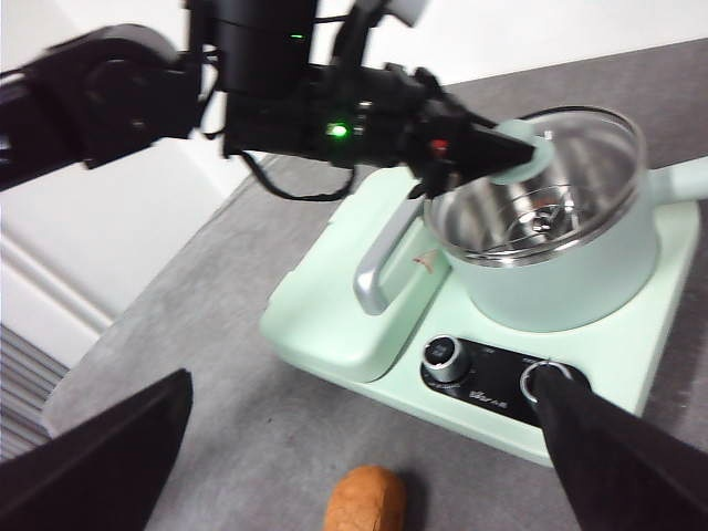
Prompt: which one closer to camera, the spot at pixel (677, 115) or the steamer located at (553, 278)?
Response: the steamer located at (553, 278)

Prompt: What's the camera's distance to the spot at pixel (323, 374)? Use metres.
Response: roughly 0.483 metres

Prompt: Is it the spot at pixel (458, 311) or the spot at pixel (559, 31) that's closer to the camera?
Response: the spot at pixel (458, 311)

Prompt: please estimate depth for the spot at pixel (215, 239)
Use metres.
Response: roughly 0.933 metres

